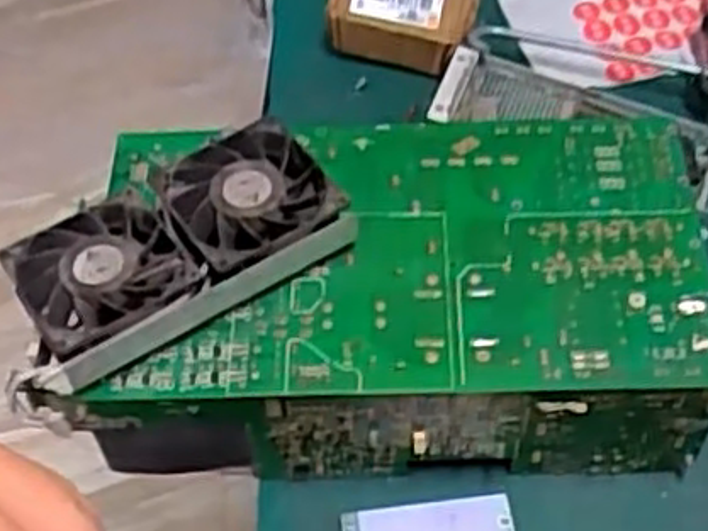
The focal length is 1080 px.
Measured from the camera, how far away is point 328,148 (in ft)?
2.40

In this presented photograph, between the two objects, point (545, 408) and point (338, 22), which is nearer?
point (545, 408)

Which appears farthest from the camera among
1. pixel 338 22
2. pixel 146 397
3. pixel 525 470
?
pixel 338 22

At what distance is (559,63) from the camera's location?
3.017ft

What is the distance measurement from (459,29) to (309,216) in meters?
0.30

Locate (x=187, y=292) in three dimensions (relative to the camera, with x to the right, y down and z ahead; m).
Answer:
(-0.095, 0.016, 0.621)

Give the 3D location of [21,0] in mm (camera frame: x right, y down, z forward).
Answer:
(-665, -525, 2229)

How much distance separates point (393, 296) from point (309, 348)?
0.202ft

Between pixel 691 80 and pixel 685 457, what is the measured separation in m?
0.36

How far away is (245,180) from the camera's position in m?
0.66

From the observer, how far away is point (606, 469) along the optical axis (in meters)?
0.70

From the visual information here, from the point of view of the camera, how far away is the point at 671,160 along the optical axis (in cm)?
71.2

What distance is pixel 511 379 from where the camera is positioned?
2.031 ft

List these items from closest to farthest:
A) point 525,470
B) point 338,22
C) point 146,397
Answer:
point 146,397 < point 525,470 < point 338,22

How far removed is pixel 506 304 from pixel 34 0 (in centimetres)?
182.5

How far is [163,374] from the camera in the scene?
0.64 metres

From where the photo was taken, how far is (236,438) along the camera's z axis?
2.192 feet

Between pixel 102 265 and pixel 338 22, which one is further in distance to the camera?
pixel 338 22

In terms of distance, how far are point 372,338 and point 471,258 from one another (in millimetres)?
87

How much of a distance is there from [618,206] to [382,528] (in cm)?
25.5

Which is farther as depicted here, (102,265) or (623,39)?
(623,39)

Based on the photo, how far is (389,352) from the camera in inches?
24.84

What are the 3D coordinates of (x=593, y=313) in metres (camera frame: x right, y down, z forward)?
(0.143, 0.029, 0.641)
